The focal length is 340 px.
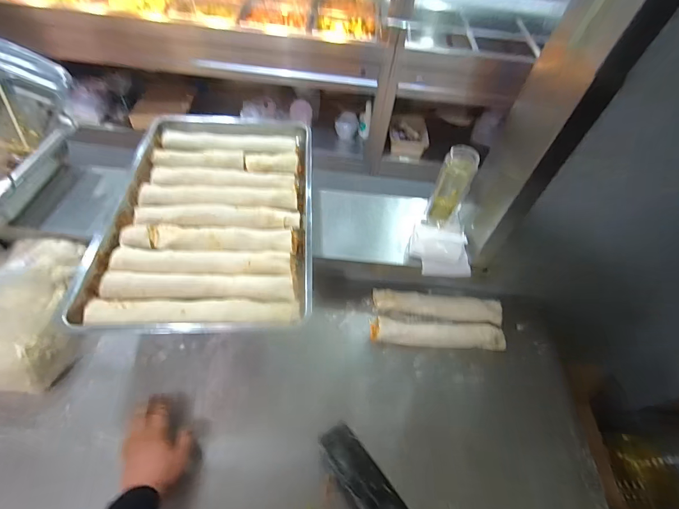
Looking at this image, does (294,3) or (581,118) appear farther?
(294,3)

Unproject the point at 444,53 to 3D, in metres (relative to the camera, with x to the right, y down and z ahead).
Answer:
(0.679, -1.298, 2.217)

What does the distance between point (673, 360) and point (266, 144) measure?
1416 mm

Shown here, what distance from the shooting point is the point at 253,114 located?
7.107ft

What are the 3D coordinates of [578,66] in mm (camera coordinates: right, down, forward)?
(307, -242, 443)

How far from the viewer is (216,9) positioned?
1865mm

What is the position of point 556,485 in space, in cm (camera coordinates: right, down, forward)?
(38.6, 41.1, 61.0)

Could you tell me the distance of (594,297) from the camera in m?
1.308

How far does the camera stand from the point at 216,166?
809mm

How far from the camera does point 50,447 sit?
1.941 ft

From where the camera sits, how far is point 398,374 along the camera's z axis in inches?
28.25

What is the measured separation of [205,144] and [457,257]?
647mm

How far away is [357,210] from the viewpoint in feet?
2.664

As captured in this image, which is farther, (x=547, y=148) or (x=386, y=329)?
(x=386, y=329)

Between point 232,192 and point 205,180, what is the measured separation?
7.5 cm

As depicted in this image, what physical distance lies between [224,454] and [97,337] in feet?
1.122

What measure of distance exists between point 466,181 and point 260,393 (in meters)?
0.586

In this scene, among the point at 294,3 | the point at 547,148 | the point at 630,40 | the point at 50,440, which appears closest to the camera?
the point at 630,40

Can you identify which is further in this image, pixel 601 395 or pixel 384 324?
pixel 601 395

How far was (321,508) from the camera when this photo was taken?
0.568 metres

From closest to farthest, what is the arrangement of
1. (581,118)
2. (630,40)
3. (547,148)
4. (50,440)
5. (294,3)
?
(630,40) < (581,118) < (547,148) < (50,440) < (294,3)

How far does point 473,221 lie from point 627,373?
41.18 inches

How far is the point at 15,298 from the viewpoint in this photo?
601mm
